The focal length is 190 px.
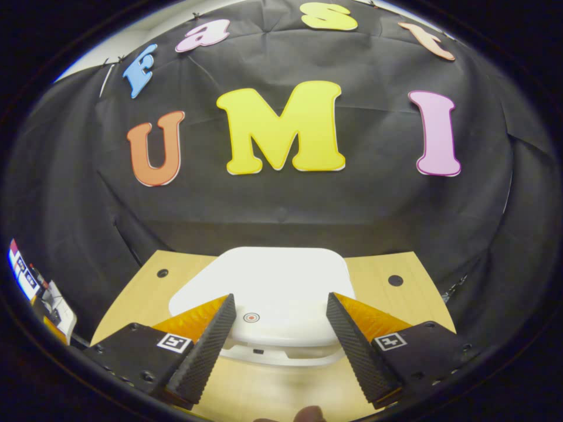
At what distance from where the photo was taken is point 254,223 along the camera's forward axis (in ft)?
1.931

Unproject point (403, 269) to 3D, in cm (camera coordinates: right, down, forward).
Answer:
(42.7, 22.7, 52.4)

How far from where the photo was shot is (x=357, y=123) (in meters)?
0.420

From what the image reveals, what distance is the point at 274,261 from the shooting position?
25.2 cm

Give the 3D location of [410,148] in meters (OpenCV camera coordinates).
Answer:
(0.355, -0.201, 0.401)

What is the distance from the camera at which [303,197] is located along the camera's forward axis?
53.2 centimetres

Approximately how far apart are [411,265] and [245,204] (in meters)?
0.633

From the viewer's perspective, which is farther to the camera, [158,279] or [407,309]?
[158,279]

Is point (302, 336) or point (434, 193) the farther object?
point (434, 193)

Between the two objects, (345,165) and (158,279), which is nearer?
(345,165)

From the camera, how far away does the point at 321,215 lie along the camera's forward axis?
1.784ft

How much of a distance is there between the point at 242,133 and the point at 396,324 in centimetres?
55.2

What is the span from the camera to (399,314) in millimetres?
365

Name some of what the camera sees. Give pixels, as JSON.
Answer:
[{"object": "bin", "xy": [285, 355]}, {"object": "lid", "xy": [268, 299]}]

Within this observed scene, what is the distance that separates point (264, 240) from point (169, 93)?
0.685m

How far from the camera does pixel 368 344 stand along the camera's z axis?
6.1 cm

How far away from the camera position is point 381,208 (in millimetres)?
502

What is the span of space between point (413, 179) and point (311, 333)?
1.711 ft
